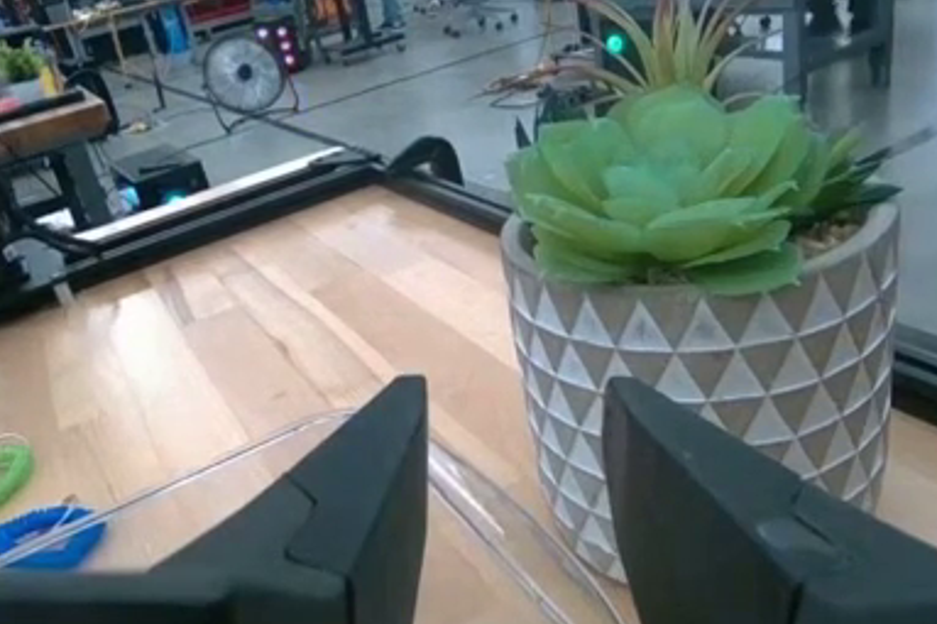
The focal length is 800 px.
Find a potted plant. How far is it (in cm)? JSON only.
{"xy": [698, 238], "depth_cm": 21.1}
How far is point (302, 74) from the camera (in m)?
4.37
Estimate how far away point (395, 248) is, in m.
0.65
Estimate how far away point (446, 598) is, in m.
0.30
